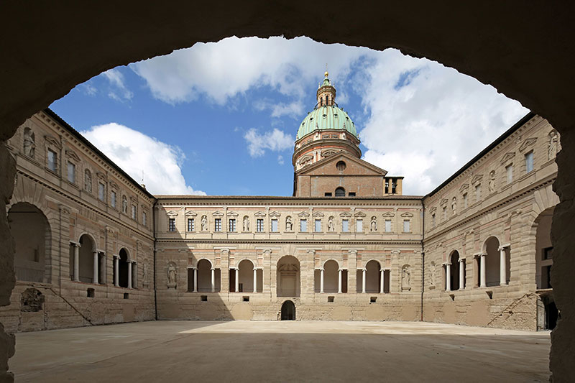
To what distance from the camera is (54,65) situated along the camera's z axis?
4129 mm

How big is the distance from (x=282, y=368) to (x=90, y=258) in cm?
2568

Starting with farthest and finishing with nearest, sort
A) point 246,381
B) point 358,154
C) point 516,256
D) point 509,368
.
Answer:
point 358,154
point 516,256
point 509,368
point 246,381

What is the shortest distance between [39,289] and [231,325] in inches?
495

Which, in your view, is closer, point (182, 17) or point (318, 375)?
point (182, 17)

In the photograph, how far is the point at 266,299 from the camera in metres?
39.1

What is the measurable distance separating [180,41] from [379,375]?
7.58 meters

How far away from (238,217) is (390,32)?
1475 inches

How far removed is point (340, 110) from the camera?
198 feet

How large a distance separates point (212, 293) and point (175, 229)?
7.88m

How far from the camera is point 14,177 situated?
4723mm

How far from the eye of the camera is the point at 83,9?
363 cm

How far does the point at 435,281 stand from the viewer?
36.4 metres

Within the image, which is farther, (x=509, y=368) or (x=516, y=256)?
(x=516, y=256)

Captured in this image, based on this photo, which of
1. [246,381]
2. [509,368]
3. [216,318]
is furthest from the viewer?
[216,318]

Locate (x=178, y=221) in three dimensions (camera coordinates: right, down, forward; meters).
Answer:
(-11.76, 3.26, 40.53)

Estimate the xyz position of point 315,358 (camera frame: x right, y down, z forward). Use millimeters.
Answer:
(779, 4714, 10562)

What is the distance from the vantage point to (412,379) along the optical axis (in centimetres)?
780

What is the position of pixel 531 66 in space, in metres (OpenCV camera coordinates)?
(2.69, -1.38, 4.14)

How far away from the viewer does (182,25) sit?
4137mm

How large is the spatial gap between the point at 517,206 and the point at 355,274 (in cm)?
1891

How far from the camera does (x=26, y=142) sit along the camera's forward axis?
818 inches

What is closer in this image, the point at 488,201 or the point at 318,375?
the point at 318,375
